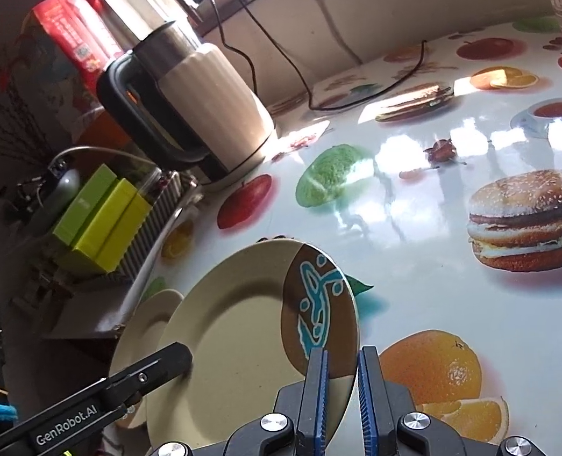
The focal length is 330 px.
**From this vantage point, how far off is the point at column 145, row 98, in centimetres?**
About 36.2 cm.

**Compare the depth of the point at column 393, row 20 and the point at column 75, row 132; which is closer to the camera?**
The point at column 393, row 20, I think.

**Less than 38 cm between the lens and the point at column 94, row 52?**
No

